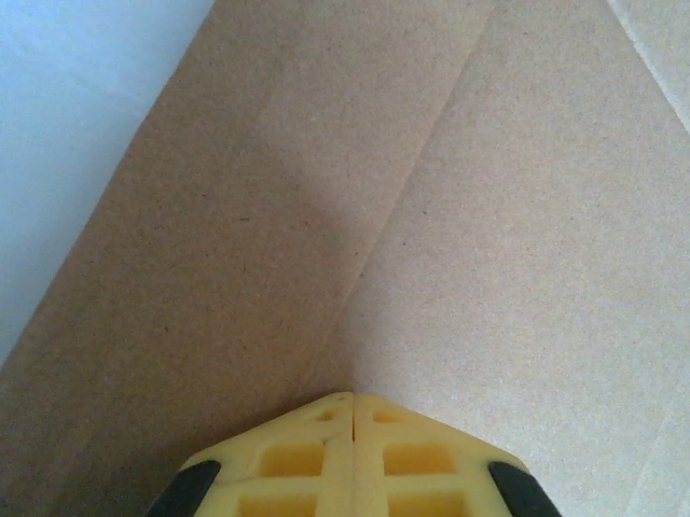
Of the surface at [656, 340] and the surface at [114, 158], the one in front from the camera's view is the surface at [114, 158].
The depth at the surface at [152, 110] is 67 millimeters.
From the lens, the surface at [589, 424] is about 144 millimeters away.
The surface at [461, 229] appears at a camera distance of 102 millimeters.
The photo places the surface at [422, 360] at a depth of 103 millimeters.
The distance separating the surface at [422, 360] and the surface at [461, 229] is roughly 33 millimeters.
